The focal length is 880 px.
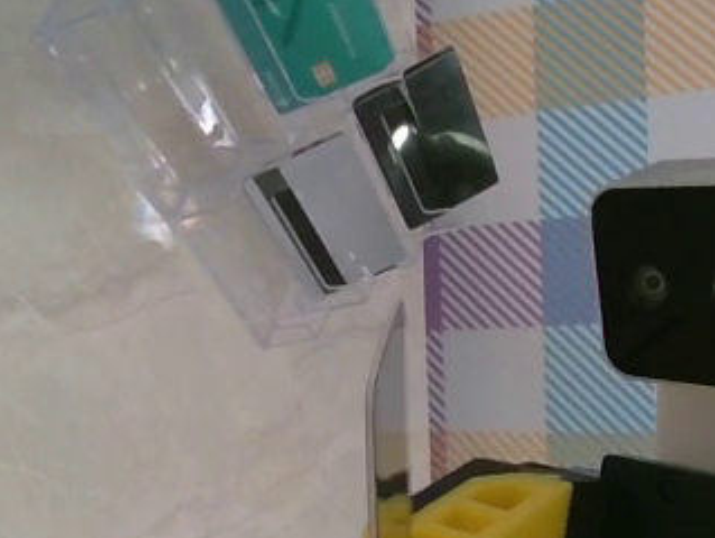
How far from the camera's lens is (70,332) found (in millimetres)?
345

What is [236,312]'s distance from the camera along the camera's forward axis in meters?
0.451

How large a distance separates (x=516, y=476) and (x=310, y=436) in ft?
1.146

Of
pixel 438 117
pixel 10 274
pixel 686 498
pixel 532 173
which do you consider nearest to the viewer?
pixel 686 498

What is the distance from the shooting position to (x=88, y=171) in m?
0.362

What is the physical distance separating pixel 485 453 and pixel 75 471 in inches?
18.34

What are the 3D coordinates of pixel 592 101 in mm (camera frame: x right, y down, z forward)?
(189, -132, 723)

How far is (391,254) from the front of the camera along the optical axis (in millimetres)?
463

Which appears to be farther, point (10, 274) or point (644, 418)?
point (644, 418)

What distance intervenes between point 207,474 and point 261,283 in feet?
0.350

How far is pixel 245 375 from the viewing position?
45.3cm

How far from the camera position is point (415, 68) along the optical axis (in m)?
0.427

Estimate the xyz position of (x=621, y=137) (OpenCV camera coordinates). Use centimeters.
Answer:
(21.0, -10.2, 71.0)

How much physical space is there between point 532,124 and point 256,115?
383 mm

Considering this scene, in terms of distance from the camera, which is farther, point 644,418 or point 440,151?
point 644,418

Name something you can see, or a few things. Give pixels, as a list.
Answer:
- clear plastic tray (153, 50)

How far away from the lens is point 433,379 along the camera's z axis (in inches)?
30.02

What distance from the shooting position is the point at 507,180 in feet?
2.457
